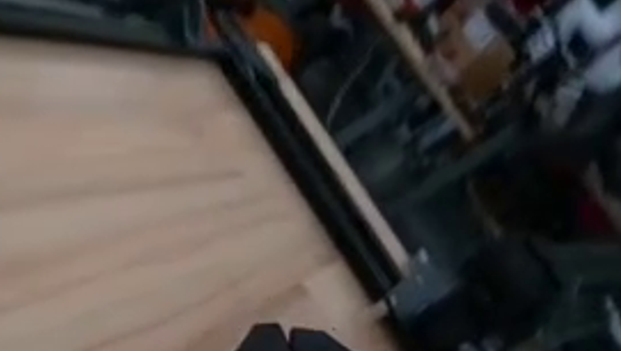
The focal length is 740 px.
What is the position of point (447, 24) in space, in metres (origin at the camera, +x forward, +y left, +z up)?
(3.321, -0.575, 0.639)

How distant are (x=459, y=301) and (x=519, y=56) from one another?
106.31 inches

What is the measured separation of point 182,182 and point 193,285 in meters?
0.100

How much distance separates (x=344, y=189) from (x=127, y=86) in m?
0.326

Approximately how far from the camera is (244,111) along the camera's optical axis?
2.485ft

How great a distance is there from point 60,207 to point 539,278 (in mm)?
467

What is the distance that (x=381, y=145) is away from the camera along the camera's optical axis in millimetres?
3582

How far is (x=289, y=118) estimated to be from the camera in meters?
0.846

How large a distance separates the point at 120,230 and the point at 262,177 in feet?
0.807

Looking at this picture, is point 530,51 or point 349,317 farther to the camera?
point 530,51

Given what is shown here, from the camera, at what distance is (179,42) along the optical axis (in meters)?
0.713

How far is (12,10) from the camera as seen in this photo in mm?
500

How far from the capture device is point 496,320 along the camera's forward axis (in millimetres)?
735

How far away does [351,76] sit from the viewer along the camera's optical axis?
11.716 feet

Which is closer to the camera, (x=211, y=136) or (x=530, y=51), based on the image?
(x=211, y=136)

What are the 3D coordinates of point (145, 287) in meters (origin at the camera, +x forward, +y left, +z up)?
(0.446, 0.102, -0.069)

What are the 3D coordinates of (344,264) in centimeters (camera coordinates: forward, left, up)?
(72.9, -3.2, -8.8)

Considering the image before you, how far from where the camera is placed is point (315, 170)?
0.806 meters

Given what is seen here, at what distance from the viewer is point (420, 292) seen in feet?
2.597

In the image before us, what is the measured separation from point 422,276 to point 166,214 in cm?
39.1
